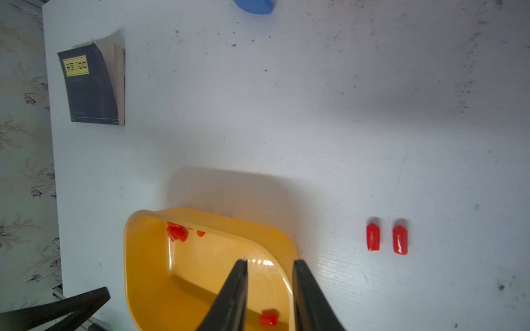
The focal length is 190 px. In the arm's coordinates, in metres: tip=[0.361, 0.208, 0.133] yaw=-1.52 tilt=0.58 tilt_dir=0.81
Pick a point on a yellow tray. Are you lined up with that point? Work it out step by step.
Yellow tray: at (175, 272)
Going straight down, the gripper lands at: (312, 207)
Gap right in the image: about -0.219 m
Gap up in the image: about -0.128 m
Image right, in the arm's axes = (cos(yaw), sin(yaw)) = (cos(-1.52), sin(-1.52)) = (0.051, -0.999)
Image up, in the arm's axes = (-sin(yaw), cos(yaw)) = (0.999, 0.051)
Move = gap right * image right + gap up * image up = -0.219 * (0.051, -0.999) + (-0.128) * (0.999, 0.051) = (-0.139, 0.212) m
Target = tip + move = (0.361, 0.208) + (-0.139, 0.212) = (0.222, 0.420) m
Distance to move = sqrt((-0.139)^2 + 0.212^2) = 0.254 m
Lined up (within 0.02 m)? 0.254 >= 0.02, so no
